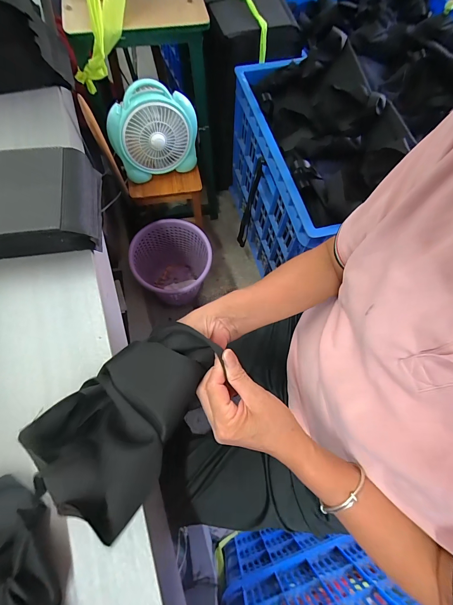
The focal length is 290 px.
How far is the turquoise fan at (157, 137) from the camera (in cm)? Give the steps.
Opposite edges: (146, 78), (146, 182)
Actual size ≈ 29.7 cm
Size in pixels = 182 - 78 = 104 px
Distance = focal length × actual size / size in pixels = 290 × 29.7 / 104 = 82.8 cm
